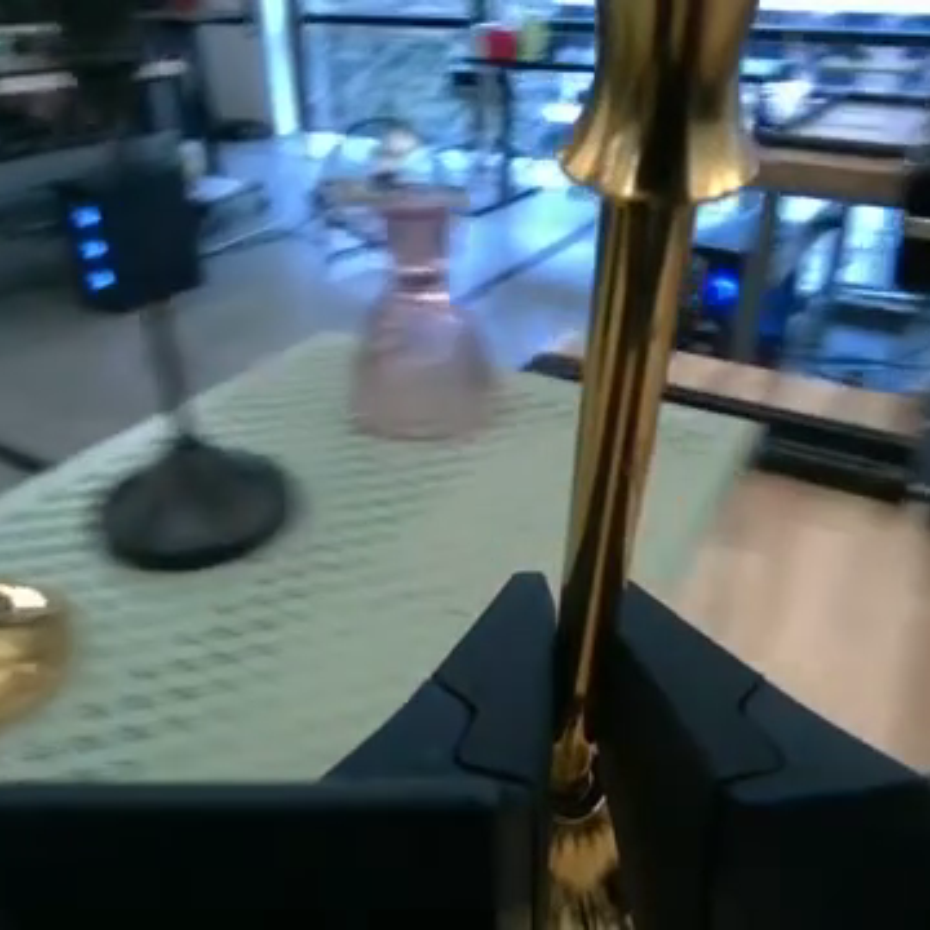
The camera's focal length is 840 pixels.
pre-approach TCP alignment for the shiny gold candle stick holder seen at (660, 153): right by 0 cm / up by 6 cm
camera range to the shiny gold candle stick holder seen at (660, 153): 6 cm
